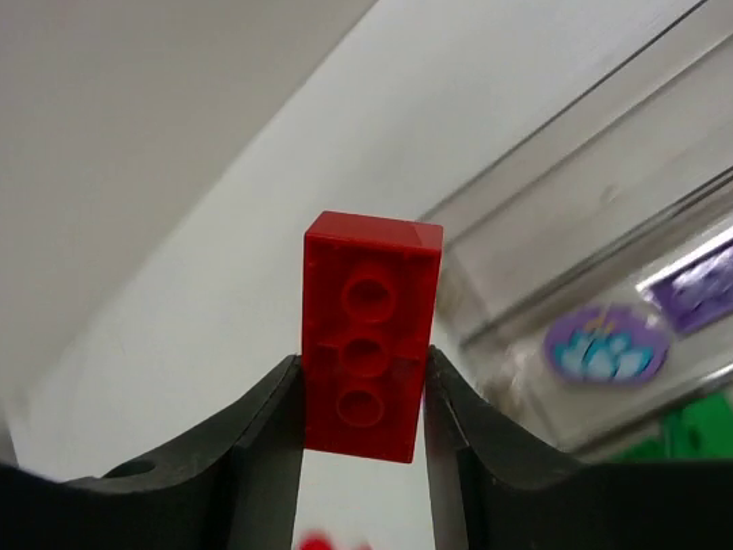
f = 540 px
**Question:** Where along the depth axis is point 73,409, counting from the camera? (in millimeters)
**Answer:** 657 millimeters

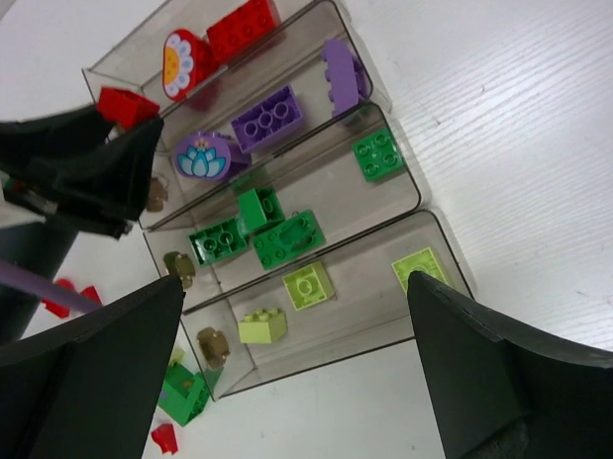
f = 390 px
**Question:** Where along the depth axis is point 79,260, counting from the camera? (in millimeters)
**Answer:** 475 millimeters

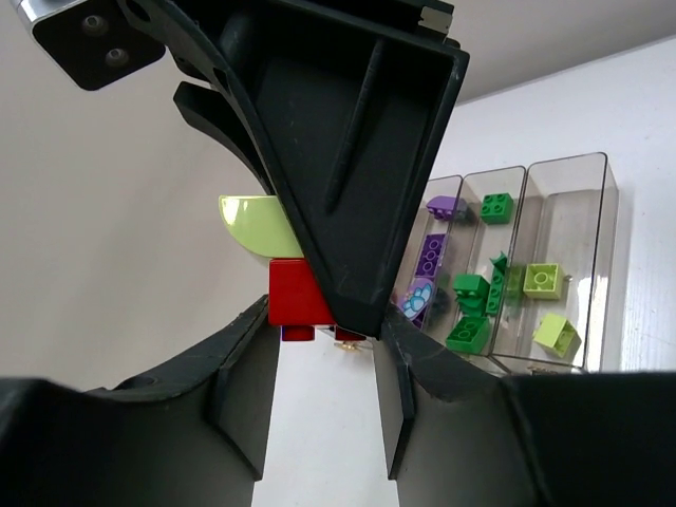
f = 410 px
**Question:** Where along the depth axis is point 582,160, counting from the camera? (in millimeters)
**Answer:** 428 millimeters

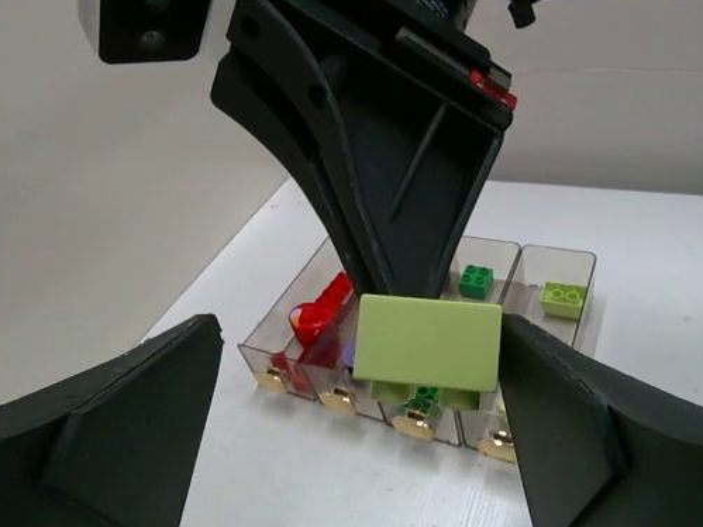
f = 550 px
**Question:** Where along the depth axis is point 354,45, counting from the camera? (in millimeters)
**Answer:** 184 millimeters

